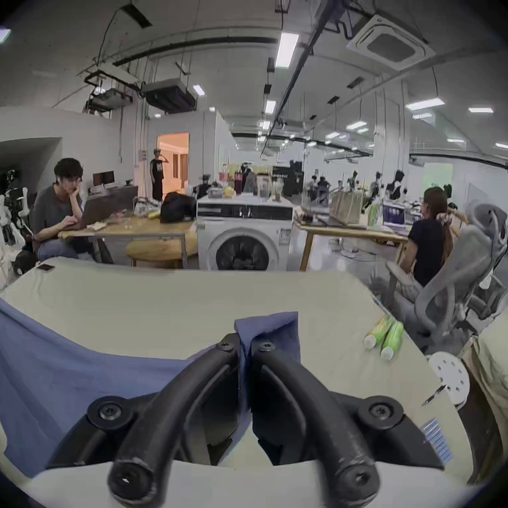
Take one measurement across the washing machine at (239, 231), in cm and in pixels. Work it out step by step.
Actual size ≈ 57.6 cm
Opposite edges: (197, 231), (290, 232)
Apparent size = √((290 − 197)² + (232 − 231)²) = 93 px
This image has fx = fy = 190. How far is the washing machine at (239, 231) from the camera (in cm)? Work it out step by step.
Distance from the camera = focal length × actual size / apparent size = 190 × 57.6 / 93 = 117.7 cm
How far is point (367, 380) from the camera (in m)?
0.356
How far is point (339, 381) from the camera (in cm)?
36.8
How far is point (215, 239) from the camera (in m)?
1.160
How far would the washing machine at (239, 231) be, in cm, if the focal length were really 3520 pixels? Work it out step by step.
Distance from the camera = focal length × actual size / apparent size = 3520 × 57.6 / 93 = 2180.1 cm
